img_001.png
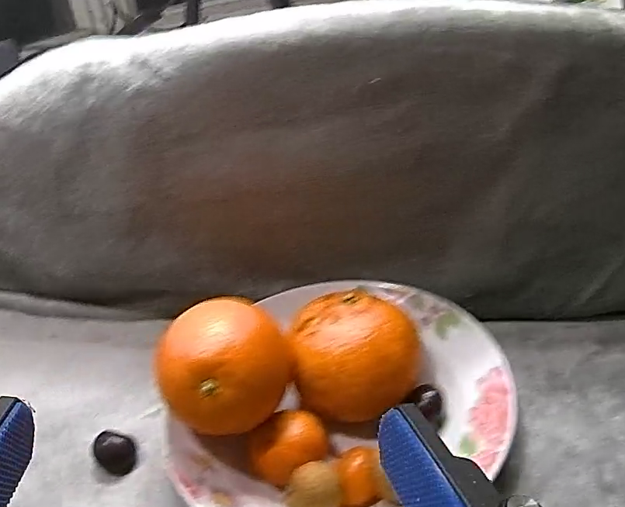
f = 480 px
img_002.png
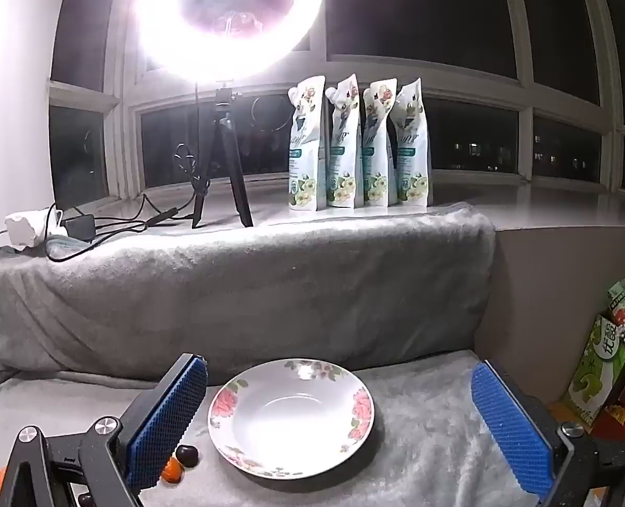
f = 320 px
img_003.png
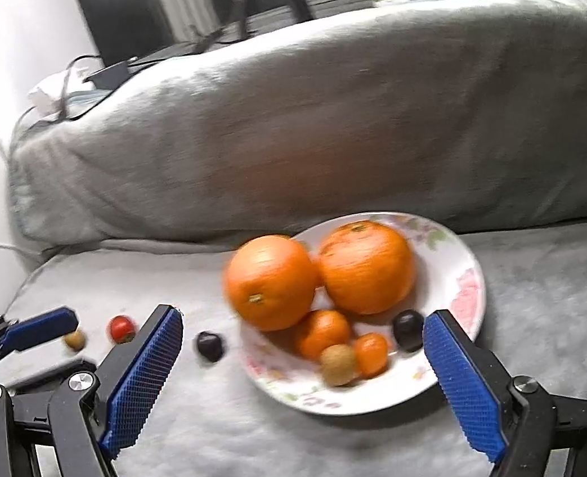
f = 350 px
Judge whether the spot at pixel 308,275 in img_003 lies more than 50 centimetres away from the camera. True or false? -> false
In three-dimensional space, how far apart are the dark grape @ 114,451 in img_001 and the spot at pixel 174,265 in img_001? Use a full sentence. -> The actual distance between the dark grape @ 114,451 in img_001 and the spot at pixel 174,265 in img_001 is close to 13.1 centimetres.
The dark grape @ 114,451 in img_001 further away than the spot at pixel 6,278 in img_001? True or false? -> false
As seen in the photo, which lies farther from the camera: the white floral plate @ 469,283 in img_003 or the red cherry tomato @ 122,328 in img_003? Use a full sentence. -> Depth comparison of the white floral plate @ 469,283 in img_003 and the red cherry tomato @ 122,328 in img_003: the farther is the red cherry tomato.
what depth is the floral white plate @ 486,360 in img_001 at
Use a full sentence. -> The z-distance from the camera to the floral white plate @ 486,360 in img_001 is 24.0 centimetres.
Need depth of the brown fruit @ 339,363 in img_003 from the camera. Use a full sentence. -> Measured from the camera, the brown fruit @ 339,363 in img_003 is 19.6 centimetres away.
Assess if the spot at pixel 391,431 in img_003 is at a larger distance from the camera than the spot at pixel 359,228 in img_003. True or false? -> false
